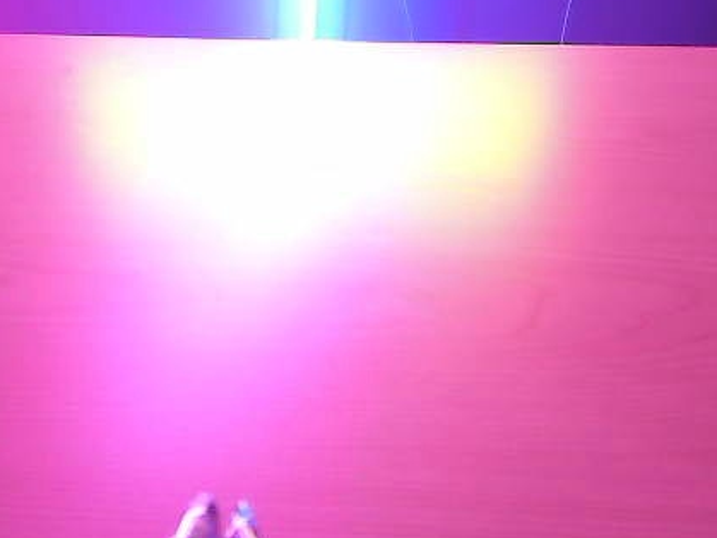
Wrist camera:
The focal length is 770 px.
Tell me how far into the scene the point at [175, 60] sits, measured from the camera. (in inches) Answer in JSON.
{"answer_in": 25.3}

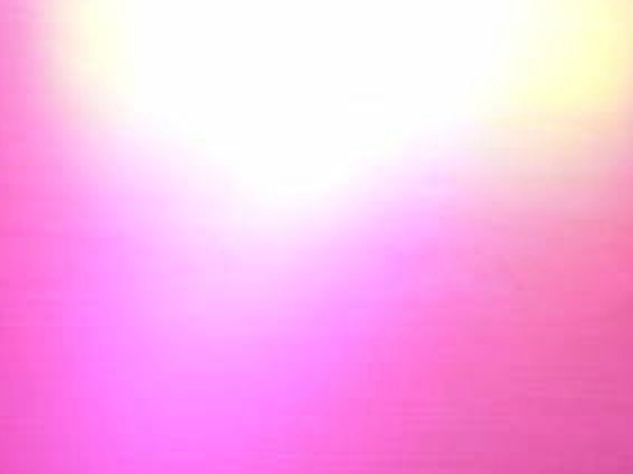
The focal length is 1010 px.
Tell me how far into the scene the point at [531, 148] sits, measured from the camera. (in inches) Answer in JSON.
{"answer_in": 17.6}

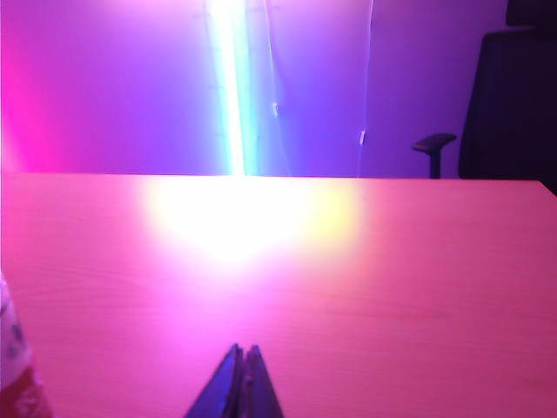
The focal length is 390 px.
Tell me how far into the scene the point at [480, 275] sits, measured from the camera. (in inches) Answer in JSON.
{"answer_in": 16.8}

